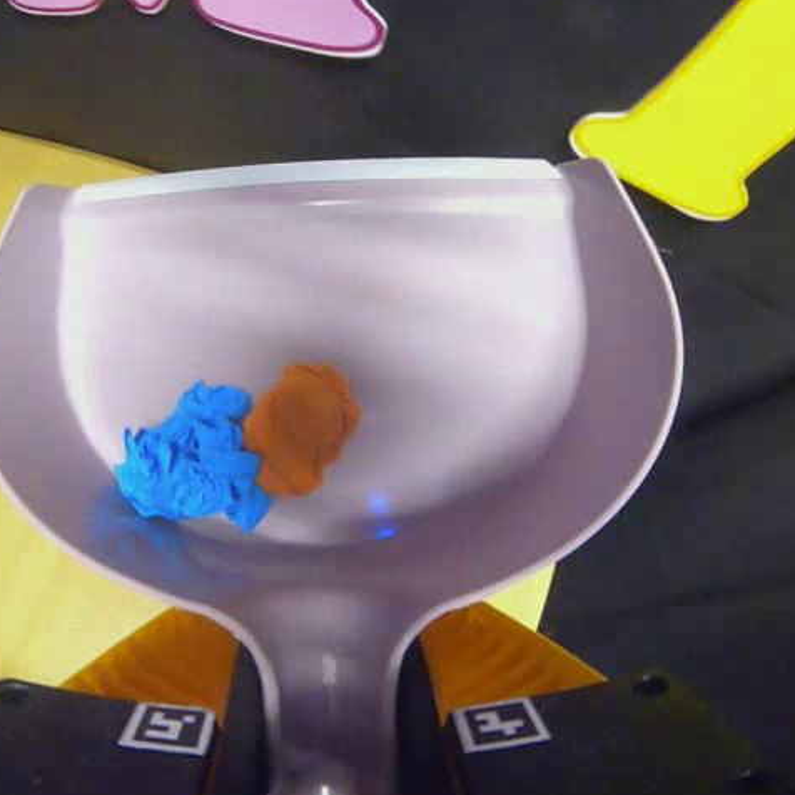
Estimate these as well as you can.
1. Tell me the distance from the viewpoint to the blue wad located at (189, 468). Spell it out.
One hundred forty-three millimetres.
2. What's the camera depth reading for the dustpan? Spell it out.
One hundred sixty-two millimetres.
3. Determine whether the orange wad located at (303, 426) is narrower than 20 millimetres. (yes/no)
No.
